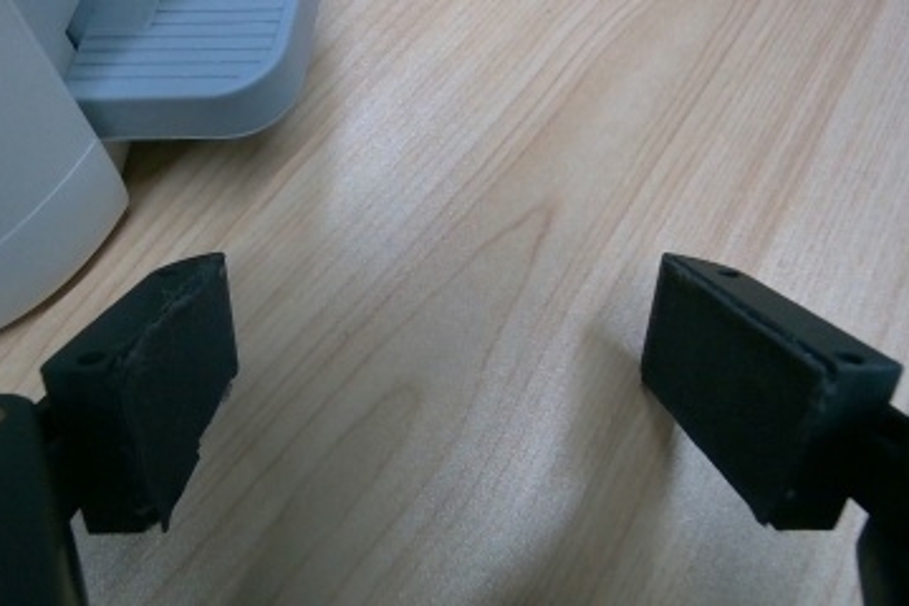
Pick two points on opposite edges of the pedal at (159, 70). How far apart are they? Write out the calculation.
Physical size ~ 4.1 cm
Opposite edges: (69, 70), (304, 70)
Apparent size = 304 - 69 = 235 px
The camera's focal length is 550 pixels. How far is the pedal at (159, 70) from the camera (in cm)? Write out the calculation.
Depth = focal length * physical size / apparent size = 550 * 4.1 / 235 = 9.6 cm
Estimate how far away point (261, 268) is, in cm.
11.2
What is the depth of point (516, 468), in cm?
9.6
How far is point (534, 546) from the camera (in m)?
0.091
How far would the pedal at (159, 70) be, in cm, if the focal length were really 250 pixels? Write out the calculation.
Depth = focal length * physical size / apparent size = 250 * 4.1 / 235 = 4.4 cm
